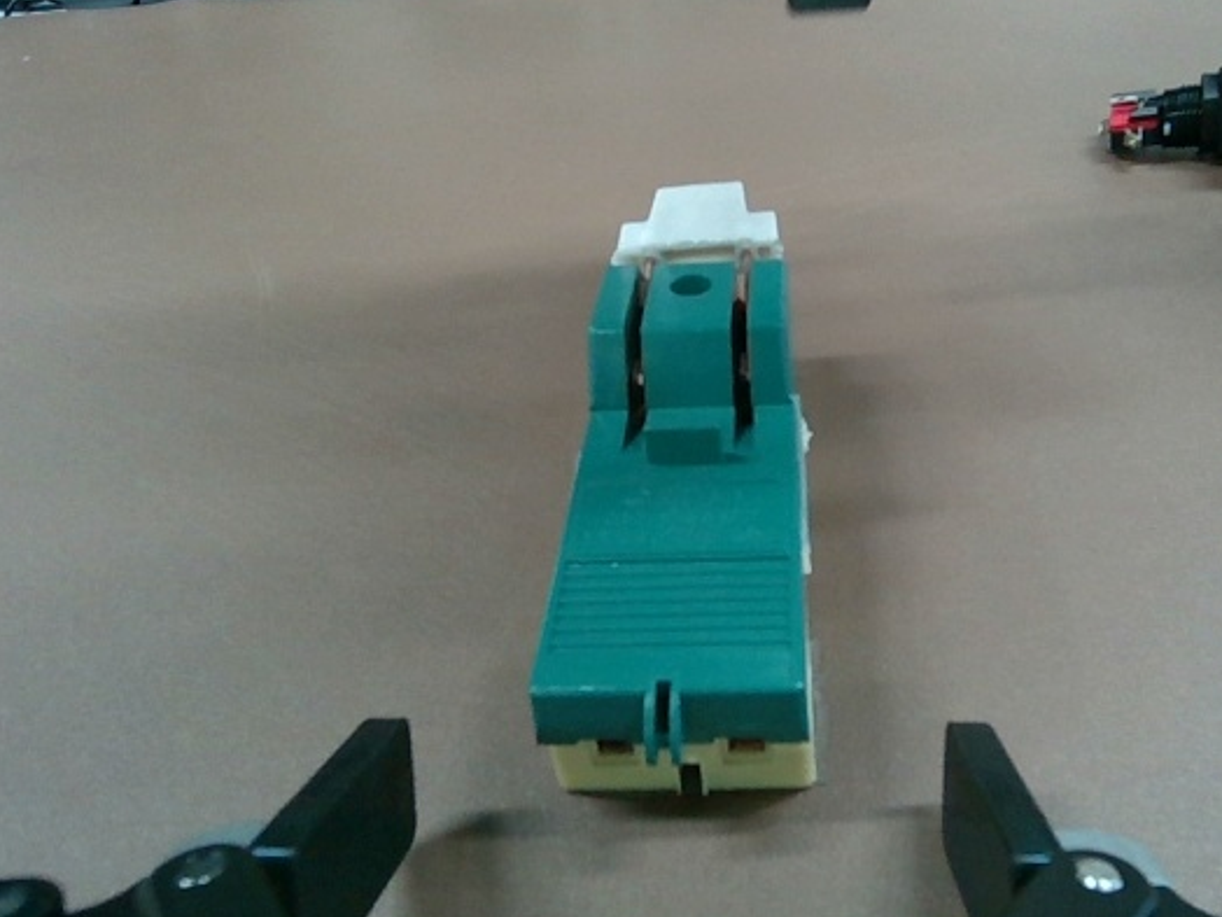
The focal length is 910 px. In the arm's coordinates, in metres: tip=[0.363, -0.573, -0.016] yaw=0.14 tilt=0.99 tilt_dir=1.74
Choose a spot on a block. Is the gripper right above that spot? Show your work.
Block: at (682, 563)
Where the gripper would land: (678, 774)
Gap right in the picture ≈ 0.004 m
Gap up in the picture ≈ 0.018 m
Picture right, in the arm's axes = (cos(yaw), sin(yaw)) = (cos(0.14), sin(0.14)) = (0.990, 0.140)
Picture up, in the arm's axes = (-sin(yaw), cos(yaw)) = (-0.140, 0.990)
Move = gap right * picture right + gap up * picture up = 0.004 * (0.990, 0.140) + 0.018 * (-0.140, 0.990) = (0.001, 0.018) m
Goal = tip + move = (0.363, -0.573) + (0.001, 0.018) = (0.364, -0.555) m
Distance to move = sqrt(0.001^2 + 0.018^2) = 0.018 m
Lined up (within 0.02 m)? 0.018 < 0.02, so yes
